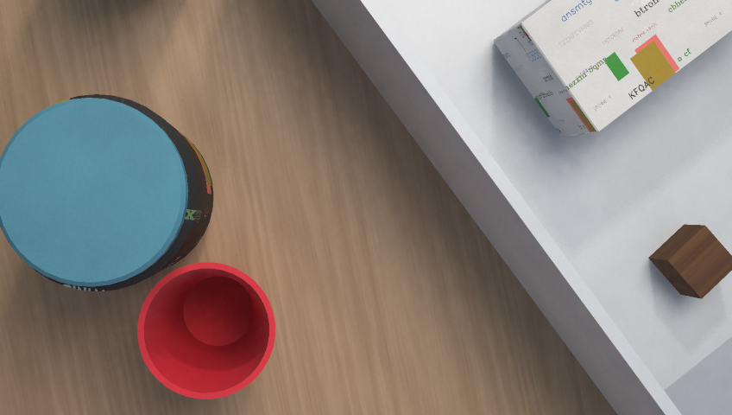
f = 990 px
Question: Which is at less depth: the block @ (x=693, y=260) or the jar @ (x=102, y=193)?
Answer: the jar

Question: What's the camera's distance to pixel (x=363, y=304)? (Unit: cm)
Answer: ~58.7 centimeters

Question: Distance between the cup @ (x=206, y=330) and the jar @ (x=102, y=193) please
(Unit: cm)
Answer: ~16.3 centimeters

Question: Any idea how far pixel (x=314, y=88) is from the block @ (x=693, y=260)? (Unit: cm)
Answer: ~24.0 centimeters

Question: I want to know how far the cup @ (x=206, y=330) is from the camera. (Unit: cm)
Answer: ~57.4 centimeters

